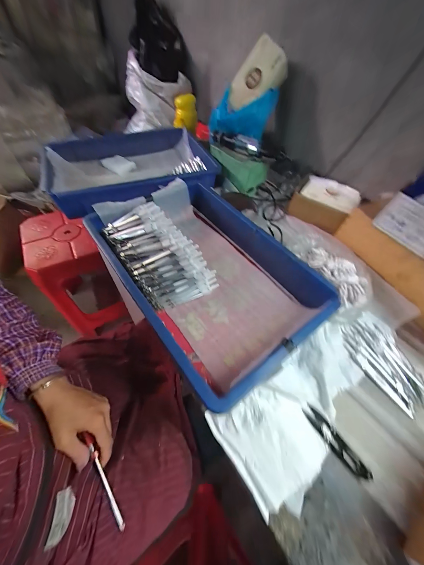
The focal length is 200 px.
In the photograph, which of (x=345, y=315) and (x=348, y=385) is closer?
(x=348, y=385)

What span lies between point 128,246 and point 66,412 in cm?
26.6

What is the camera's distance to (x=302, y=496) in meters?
0.243

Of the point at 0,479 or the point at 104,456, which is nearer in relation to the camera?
the point at 0,479

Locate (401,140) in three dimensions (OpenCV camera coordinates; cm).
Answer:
(40.3, -30.3, 42.5)

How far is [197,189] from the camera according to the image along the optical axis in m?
0.482

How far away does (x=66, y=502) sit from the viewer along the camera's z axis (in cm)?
26.8

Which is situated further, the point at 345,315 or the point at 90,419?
the point at 345,315

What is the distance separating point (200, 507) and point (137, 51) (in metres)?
1.572

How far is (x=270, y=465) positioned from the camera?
25.5 centimetres

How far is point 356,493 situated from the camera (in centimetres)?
25.3

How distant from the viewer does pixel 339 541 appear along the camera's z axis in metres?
0.230

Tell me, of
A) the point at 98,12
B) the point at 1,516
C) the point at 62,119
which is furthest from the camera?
the point at 98,12

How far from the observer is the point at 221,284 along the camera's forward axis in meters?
0.401

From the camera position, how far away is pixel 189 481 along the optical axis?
0.302 meters

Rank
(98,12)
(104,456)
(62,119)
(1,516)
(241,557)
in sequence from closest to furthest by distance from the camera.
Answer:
(1,516) → (104,456) → (241,557) → (62,119) → (98,12)

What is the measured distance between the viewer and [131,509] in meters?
0.284

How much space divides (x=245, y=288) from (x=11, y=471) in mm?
410

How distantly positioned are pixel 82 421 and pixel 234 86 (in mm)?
813

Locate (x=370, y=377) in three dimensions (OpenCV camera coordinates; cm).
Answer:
(26.1, 15.7, 32.8)

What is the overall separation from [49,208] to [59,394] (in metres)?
0.877

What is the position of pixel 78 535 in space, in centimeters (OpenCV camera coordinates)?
(-17.2, 32.5, 25.6)

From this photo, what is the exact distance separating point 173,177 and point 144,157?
0.796 ft
